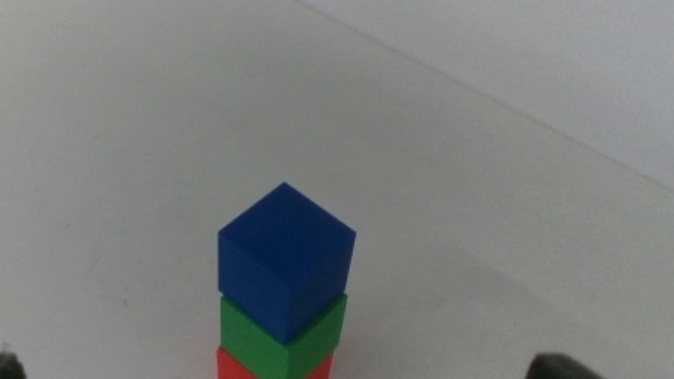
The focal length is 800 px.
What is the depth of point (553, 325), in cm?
53.6
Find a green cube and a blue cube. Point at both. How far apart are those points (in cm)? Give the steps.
Green cube: pixel (279, 362), depth: about 42.0 cm
Blue cube: pixel (288, 244), depth: about 38.0 cm
Difference in the image plane: about 6.4 cm
Depth difference = 42.0 - 38.0 = 4.0 cm
Distance = sqrt(difference in the image plane^2 + depth difference^2) = sqrt(6.4^2 + 4.0^2) = 7.5 cm
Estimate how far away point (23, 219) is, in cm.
58.0
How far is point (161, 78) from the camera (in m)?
0.681
